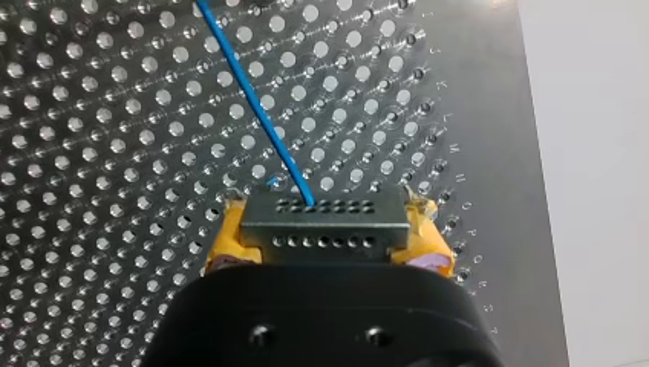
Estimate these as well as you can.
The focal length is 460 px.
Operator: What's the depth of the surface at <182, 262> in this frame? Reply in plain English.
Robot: The distance from the camera to the surface at <182, 262> is 320 mm.
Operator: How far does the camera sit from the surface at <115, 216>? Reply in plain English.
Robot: Looking through the camera, the surface at <115, 216> is about 309 mm away.
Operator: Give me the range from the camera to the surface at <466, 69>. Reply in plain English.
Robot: From where the picture was taken, the surface at <466, 69> is about 269 mm away.
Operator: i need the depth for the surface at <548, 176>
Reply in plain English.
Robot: The range from the camera to the surface at <548, 176> is 295 mm.
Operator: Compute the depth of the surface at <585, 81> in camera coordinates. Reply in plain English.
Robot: The camera is separated from the surface at <585, 81> by 275 mm.
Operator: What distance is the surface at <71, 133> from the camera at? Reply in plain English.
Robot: The distance between the lens and the surface at <71, 133> is 291 mm.
